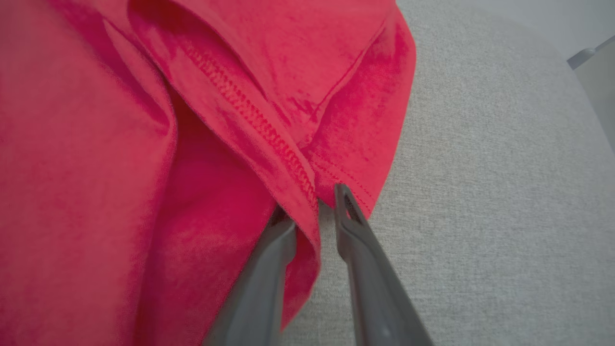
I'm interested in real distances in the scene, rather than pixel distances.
[request] How far is it from the spot at (321, 309) over to the spot at (386, 242)? Write numbers in words.
[reply] Five centimetres.
[request] What distance separates the spot at (327, 228) from the camera? Write numbers in words.
[reply] Twelve centimetres.
[request] From where this photo was taken, how far away is the spot at (321, 309)? Write numbers in words.
[reply] Twelve centimetres.
[request] Measure the spot at (524, 330) to the spot at (327, 228), straight line. Write numbers in words.
[reply] Fourteen centimetres.
[request] In this picture, how far from the camera is the spot at (475, 18)? Write numbers in words.
[reply] Twenty-five centimetres.
[request] does the spot at (434, 21) sit further than 44 centimetres away from the lens
[reply] No.
